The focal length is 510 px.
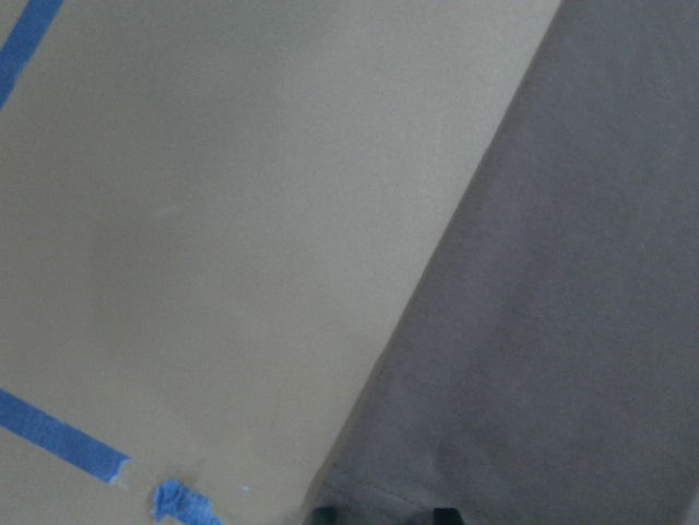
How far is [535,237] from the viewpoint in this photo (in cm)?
16.4

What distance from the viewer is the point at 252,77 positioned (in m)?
0.166

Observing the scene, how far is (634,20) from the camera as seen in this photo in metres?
0.168

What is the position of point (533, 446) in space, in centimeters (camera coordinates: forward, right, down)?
(16.2, 5.8, 5.8)

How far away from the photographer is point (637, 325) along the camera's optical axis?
0.164 m

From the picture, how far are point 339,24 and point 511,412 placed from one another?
13.8 centimetres

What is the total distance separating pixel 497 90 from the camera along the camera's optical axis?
0.546 feet

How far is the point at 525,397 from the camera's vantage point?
0.162 meters

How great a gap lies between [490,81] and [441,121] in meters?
0.021

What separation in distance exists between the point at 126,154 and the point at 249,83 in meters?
0.046

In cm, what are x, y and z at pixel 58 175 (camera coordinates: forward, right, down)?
(16.4, -9.4, -2.9)

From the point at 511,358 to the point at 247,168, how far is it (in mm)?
105

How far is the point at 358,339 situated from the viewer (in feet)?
0.534

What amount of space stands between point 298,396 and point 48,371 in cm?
8.0

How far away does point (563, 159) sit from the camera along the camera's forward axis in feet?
0.543

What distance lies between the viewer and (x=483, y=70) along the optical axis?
6.56 inches

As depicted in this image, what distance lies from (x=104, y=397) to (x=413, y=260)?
0.353 feet

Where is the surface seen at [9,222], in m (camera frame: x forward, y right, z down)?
(0.163, -0.110, -0.014)
